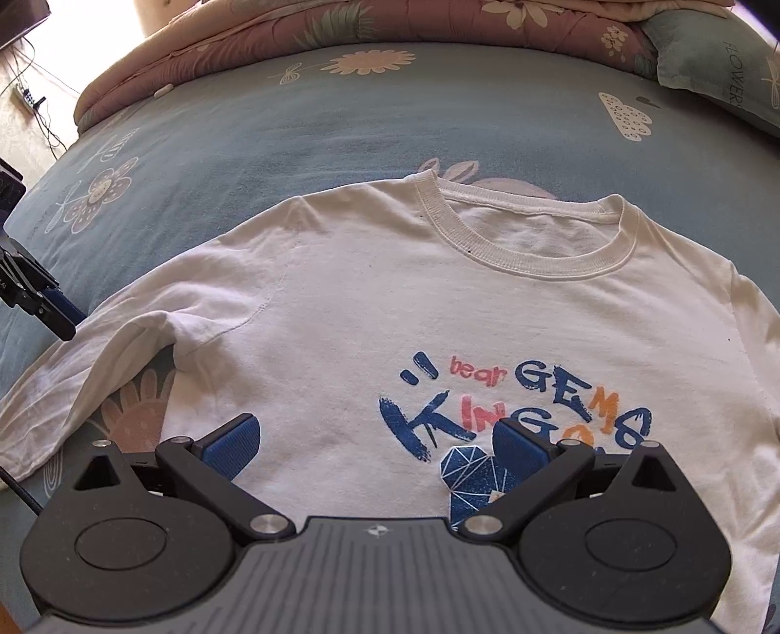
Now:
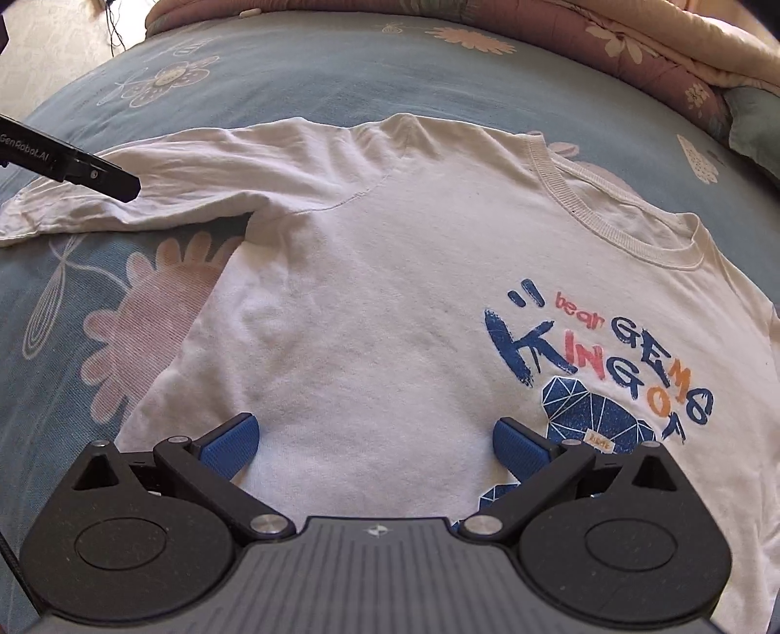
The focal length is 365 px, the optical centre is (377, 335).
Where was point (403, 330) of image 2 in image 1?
[310, 435]
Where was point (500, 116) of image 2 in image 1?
[393, 155]
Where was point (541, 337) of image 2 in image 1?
[436, 411]
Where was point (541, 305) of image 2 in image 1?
[435, 377]
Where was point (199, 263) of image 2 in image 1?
[152, 400]
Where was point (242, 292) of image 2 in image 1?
[183, 427]
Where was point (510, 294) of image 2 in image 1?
[402, 374]
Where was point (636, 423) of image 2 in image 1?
hidden
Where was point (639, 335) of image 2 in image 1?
[550, 375]
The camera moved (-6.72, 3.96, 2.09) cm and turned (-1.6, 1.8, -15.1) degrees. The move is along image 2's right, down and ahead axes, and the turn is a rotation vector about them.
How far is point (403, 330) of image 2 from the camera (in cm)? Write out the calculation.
In image 1: (310, 435)
Lens distortion: small
Without the rotation = (310, 435) rotated by (1.6, -1.8, 15.1) degrees = (276, 403)
Shift in x = 276 - 403 = -127 px
Pixels from centre = 276 - 377 = -101 px
Depth = (focal length · move right - pixels from centre · move ahead) / shift = (365 · (-6.72) - (-101) · 2.09) / (-127) = (-2452.8 - (-211.09)) / (-127) = -2241.71 / (-127) = 17.7 cm
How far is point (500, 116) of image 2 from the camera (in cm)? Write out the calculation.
In image 1: (393, 155)
Lens distortion: too large to triangulate
Depth by eye ≈ 28.7 cm
